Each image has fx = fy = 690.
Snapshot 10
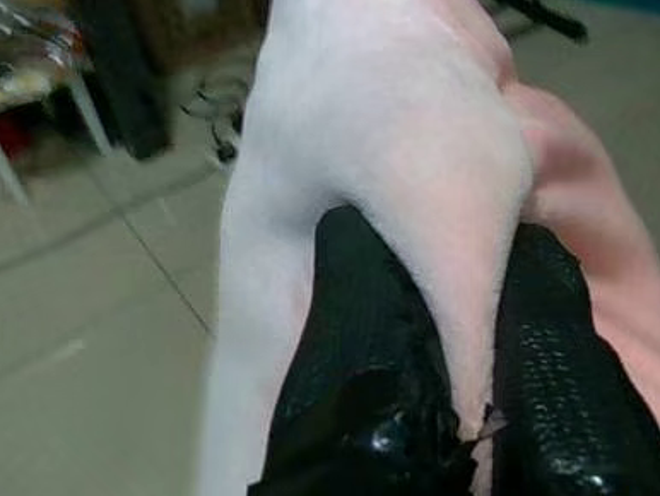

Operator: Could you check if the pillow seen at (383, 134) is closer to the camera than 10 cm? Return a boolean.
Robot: True
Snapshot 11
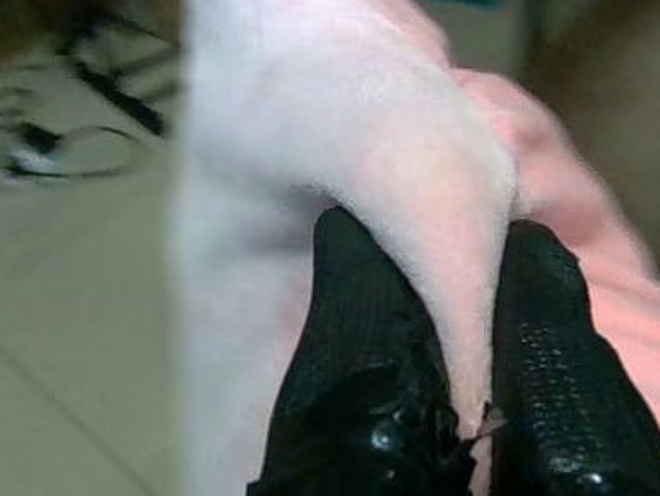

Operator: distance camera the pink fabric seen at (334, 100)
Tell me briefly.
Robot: I'd say 9.6 cm.
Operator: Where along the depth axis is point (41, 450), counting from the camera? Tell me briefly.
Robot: 101.3 cm.
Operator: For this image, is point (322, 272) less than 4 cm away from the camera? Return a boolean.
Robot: False
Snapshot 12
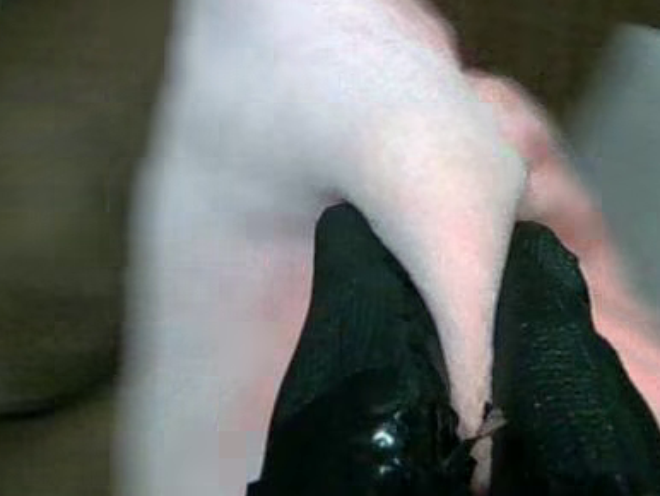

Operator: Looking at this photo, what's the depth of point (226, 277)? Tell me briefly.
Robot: I'd say 12.9 cm.
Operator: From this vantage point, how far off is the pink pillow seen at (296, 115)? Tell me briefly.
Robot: 10.4 cm or so.
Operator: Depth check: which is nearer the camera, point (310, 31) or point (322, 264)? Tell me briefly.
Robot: Going with point (322, 264).
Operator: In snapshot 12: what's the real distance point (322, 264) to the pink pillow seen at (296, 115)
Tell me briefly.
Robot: ~3.9 cm
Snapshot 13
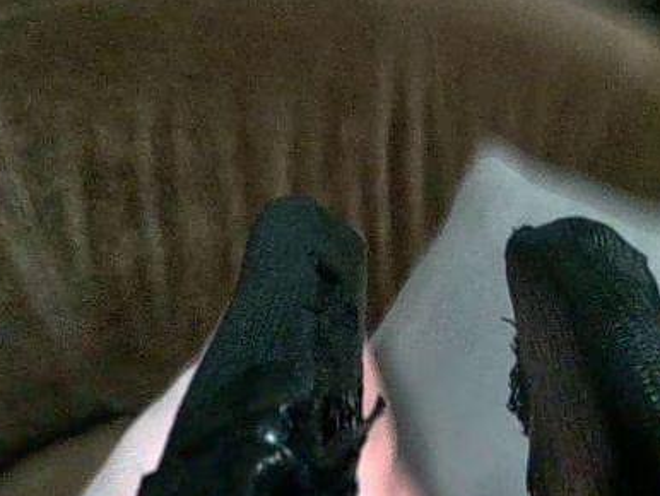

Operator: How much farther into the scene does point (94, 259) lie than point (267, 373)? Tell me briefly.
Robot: The gap is 48.0 cm.
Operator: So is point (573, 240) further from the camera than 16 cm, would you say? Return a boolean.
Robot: False
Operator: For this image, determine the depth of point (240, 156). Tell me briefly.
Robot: Approximately 51.6 cm.
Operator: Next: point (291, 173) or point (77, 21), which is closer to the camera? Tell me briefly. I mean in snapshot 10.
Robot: Point (291, 173) is closer to the camera.
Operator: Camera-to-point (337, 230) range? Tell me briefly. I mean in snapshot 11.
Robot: It's 7.3 cm away.
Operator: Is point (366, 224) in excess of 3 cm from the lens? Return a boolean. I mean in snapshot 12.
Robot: True
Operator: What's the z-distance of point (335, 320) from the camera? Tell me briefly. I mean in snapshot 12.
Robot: The camera is 6.6 cm from point (335, 320).
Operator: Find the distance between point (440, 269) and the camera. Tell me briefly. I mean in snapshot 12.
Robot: Maybe 6.8 cm.
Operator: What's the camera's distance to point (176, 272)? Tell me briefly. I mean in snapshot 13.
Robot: I'd estimate 54.8 cm.
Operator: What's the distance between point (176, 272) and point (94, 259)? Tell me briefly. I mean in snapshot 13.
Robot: Best guess: 6.1 cm.
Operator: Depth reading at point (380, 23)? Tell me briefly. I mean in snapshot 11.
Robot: Point (380, 23) sits about 12.0 cm away.
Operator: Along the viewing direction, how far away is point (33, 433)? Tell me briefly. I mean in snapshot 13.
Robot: Somewhere near 60.3 cm.
